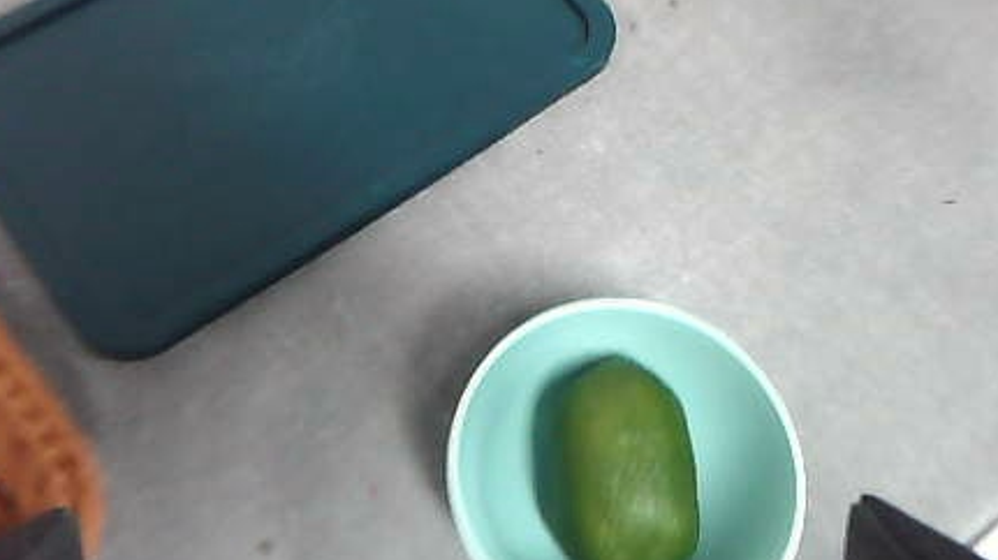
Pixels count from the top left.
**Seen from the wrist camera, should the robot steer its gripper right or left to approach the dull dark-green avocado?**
right

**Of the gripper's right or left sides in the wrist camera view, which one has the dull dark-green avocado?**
right

